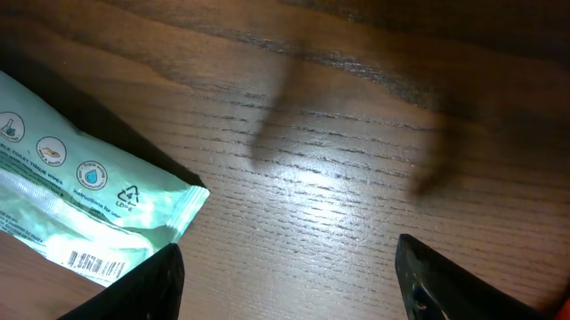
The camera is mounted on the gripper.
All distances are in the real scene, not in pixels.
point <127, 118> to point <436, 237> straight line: 138 mm
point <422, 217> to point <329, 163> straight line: 41 mm
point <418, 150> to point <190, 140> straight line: 89 mm
